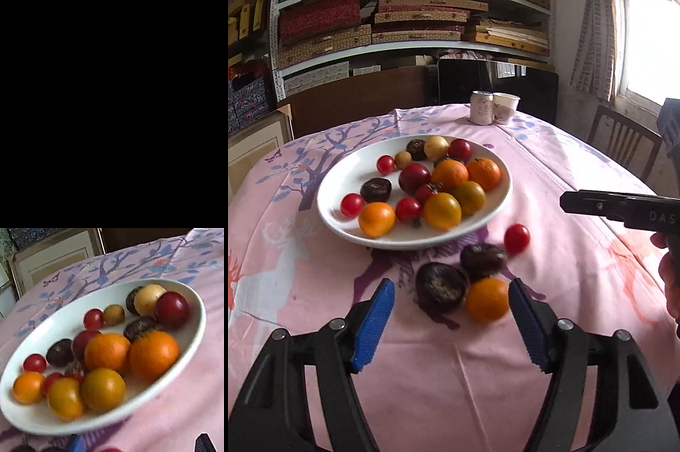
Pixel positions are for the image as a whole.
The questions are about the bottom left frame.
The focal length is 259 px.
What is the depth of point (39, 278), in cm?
135.1
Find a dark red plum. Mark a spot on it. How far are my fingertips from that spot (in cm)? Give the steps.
Where the fingertips would meet: at (143, 446), depth ≈ 12.9 cm
Dark red plum: at (171, 309), depth ≈ 26.4 cm
Ahead = object depth - fingertip depth = 26.4 - 12.9 = 13.5 cm
Right of the fingertips ≈ 3.1 cm
Down from the fingertips ≈ -10.5 cm
Straight-line distance = √(ahead² + right² + down²) = √(13.5² + 3.1² + (-10.5)²) = 17.4 cm
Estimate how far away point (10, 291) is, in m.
1.456
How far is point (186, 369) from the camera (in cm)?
24.8
